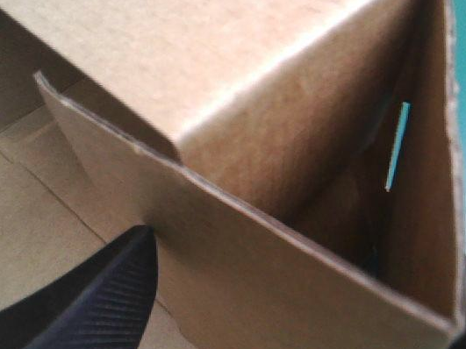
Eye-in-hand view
So is the box near (224, 94) left of the fingers, or right of them?
left
Find the distance between the box near (224, 94) and the camera. (Unit: centimeters) Leave out the unit.
9.0
